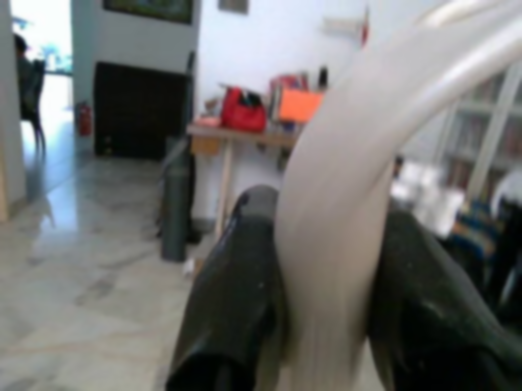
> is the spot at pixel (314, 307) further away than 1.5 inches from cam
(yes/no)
yes
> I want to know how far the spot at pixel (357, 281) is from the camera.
approx. 2.5 inches
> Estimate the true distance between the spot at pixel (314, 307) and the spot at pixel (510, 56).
approx. 2.4 inches
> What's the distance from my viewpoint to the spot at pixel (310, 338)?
approx. 2.6 inches
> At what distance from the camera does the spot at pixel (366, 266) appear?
approx. 2.5 inches
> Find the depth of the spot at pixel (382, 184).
approx. 2.4 inches
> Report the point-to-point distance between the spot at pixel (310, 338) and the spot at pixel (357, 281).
approx. 0.6 inches
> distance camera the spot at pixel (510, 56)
approx. 2.4 inches
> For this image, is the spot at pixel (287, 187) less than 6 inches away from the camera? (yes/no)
yes
